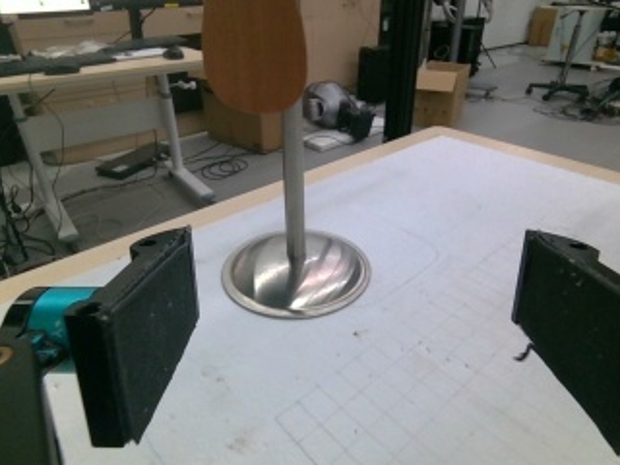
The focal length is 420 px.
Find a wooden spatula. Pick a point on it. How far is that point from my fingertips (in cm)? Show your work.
Where the fingertips would meet: at (349, 260), depth ≈ 11.4 cm
Wooden spatula: at (254, 61), depth ≈ 28.4 cm
Ahead = object depth − fingertip depth = 28.4 − 11.4 = 17.0 cm
Right of the fingertips ≈ -5.0 cm
Down from the fingertips ≈ -12.3 cm
Straight-line distance = √(ahead² + right² + down²) = √(17.0² + (-5.0)² + (-12.3)²) = 21.6 cm
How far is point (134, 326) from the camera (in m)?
0.070
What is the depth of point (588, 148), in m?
2.569
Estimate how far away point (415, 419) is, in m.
0.283
